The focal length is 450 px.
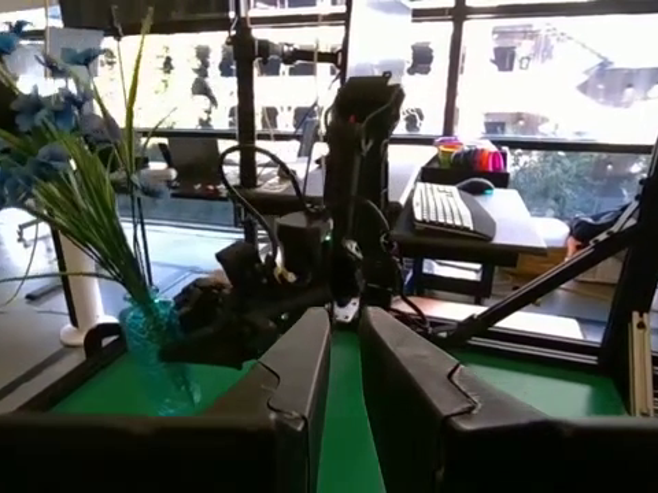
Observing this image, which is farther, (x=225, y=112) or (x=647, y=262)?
(x=225, y=112)

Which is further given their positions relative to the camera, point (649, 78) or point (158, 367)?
point (649, 78)

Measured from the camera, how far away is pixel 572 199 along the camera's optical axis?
3.37 metres

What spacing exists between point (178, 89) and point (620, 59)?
3187 mm

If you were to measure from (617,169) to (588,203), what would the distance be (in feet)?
0.95

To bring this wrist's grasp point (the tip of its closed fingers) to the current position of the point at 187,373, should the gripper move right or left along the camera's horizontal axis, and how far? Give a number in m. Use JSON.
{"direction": "left", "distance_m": 0.157}

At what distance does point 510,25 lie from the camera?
10.265ft

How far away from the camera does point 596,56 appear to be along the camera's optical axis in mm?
3052

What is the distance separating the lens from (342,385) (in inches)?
25.28

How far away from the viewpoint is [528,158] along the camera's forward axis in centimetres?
337.7

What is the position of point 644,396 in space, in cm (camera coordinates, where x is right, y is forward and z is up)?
(40.7, 58.8, -19.4)

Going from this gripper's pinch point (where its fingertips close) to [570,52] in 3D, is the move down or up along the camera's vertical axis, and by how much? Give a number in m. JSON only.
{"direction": "up", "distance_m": 1.330}

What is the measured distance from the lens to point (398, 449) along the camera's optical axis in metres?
0.08

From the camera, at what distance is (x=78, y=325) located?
2.55m

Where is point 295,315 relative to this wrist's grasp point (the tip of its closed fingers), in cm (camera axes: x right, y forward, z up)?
(-4.1, 36.1, -5.3)

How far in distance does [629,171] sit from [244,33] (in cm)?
308.8

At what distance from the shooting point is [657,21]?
290.1 cm

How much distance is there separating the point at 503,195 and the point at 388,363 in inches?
59.94

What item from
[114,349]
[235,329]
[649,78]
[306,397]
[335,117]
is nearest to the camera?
[306,397]

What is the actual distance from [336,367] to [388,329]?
614 mm

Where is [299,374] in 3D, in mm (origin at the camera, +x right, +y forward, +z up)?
(-5, 70, -20)

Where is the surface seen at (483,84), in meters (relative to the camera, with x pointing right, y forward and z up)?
(1.115, 3.299, 1.181)

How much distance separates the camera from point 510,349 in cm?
71.8

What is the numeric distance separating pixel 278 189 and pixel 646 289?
2.746 feet

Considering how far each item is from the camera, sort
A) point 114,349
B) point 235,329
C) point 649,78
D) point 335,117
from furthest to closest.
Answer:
point 649,78
point 114,349
point 335,117
point 235,329

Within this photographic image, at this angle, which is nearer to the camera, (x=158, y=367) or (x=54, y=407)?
(x=158, y=367)

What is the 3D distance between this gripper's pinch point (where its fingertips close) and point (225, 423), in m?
0.08
